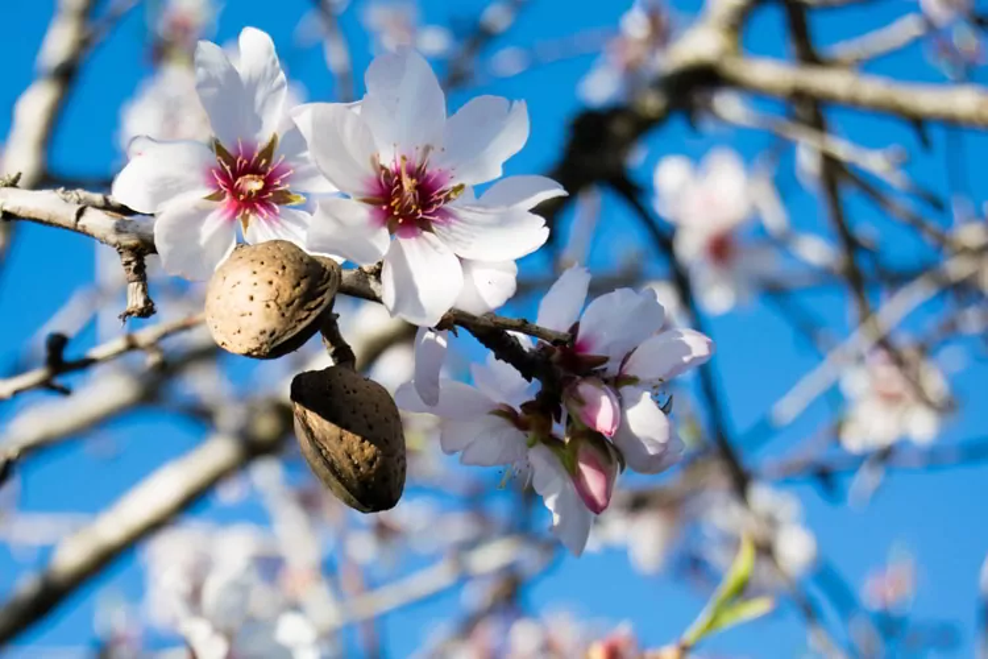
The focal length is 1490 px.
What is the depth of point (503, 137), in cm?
33.9
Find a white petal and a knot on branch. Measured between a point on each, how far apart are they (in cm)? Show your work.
White petal: pixel (492, 232), depth ~ 33.4 cm
Knot on branch: pixel (136, 285), depth ~ 31.3 cm
Difference across the image ~ 7.6 cm
Depth difference = 33.4 - 31.3 = 2.1 cm
Total distance = sqrt(difference across the image**2 + depth difference**2) = sqrt(7.6**2 + 2.1**2) = 7.9 cm
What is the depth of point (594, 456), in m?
0.336
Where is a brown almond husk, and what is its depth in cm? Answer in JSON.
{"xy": [351, 436], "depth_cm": 31.0}
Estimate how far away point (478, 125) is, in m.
0.340
